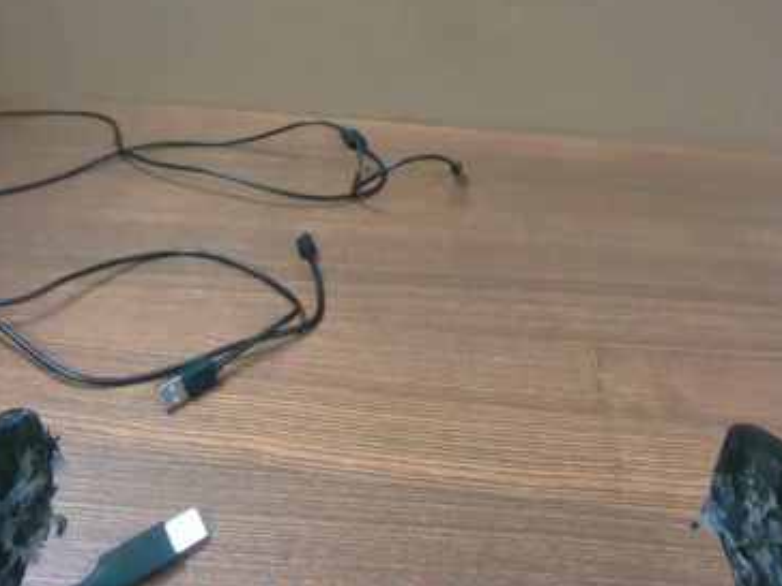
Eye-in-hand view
Only counting the approach direction, the silvery plug at (181, 533) is forward of the fingertip plane by 4.4 inches.
Centering the claw on the silvery plug at (181, 533) means moving it 3.1 inches to the left and 6.2 inches down.
